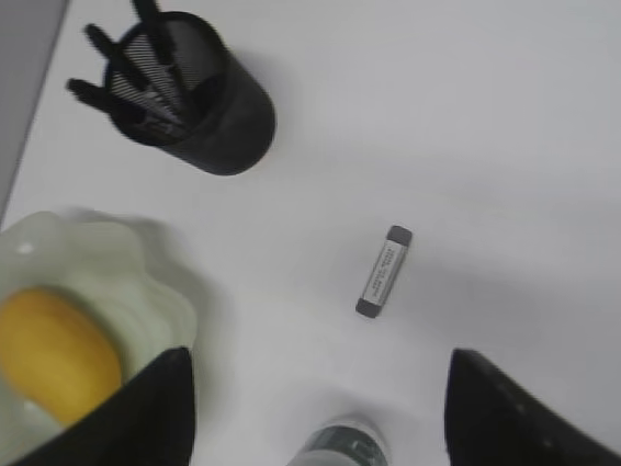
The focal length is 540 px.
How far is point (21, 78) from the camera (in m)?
0.44
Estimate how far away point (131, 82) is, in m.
0.33
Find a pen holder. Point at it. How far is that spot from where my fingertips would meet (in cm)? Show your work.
Where the fingertips would meet: pixel (317, 403), depth ≈ 12.0 cm
Pen holder: pixel (223, 139), depth ≈ 34.0 cm
Ahead = object depth − fingertip depth = 34.0 − 12.0 = 22.0 cm
Right of the fingertips ≈ -5.4 cm
Down from the fingertips ≈ -10.1 cm
Total distance = √(ahead² + right² + down²) = √(22.0² + (-5.4)² + (-10.1)²) = 24.8 cm
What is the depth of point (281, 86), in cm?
40.5
